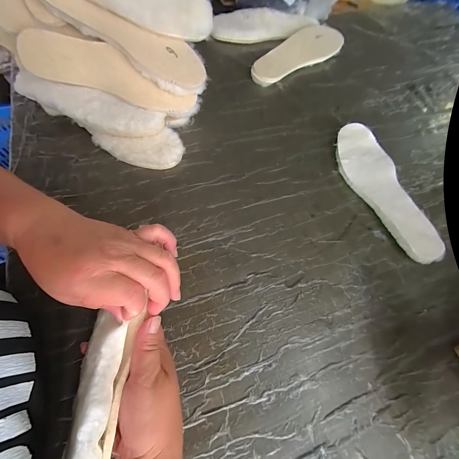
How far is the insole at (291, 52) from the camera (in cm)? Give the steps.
Edges: (250, 73), (341, 34)
Real size ≈ 24.0 cm
Size in the image = √((341 − 250)² + (73 − 34)²) = 99 px
Focal length ≈ 230 px
Depth = focal length × real size / size in the image = 230 × 24.0 / 99 = 55.8 cm
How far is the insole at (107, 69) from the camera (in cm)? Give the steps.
Edges: (17, 44), (196, 97)
Real size ≈ 31.2 cm
Size in the image = √((196 − 17)² + (97 − 44)²) = 187 px
Depth = focal length × real size / size in the image = 230 × 31.2 / 187 = 38.4 cm
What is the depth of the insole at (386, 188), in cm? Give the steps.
Edges: (339, 129), (436, 261)
Real size ≈ 28.9 cm
Size in the image = √((436 − 339)² + (261 − 129)²) = 164 px
Depth = focal length × real size / size in the image = 230 × 28.9 / 164 = 40.5 cm
